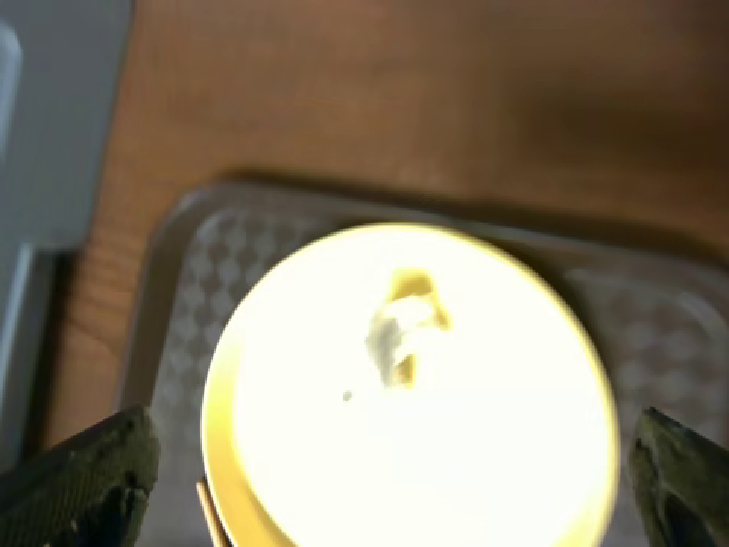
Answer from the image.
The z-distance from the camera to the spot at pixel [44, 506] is 0.066 metres.
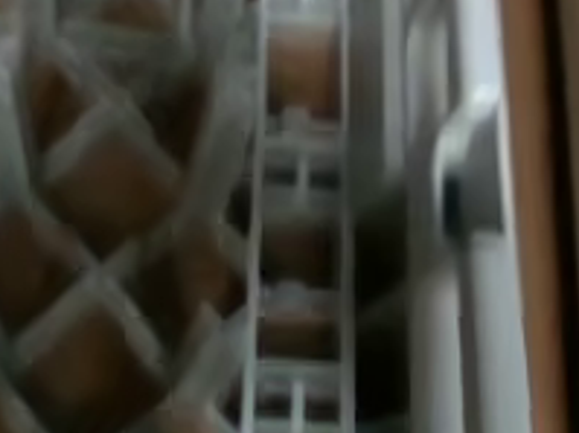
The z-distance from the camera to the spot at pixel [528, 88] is 0.326 metres.
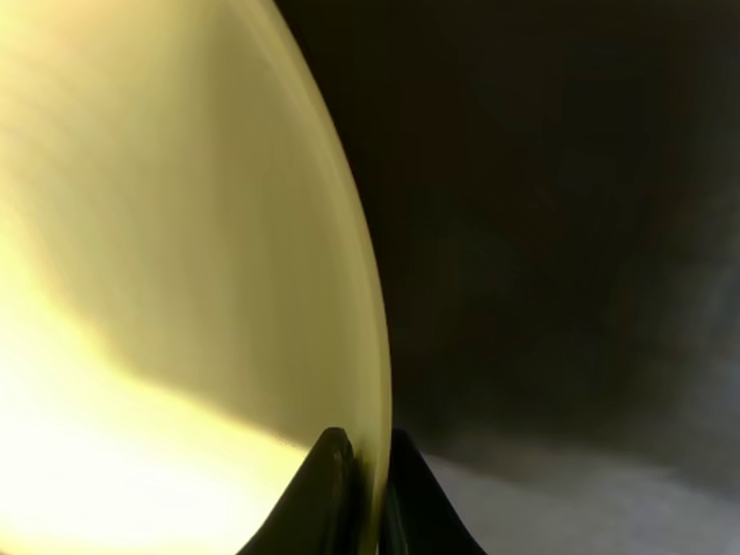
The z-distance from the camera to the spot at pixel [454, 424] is 0.099 metres.
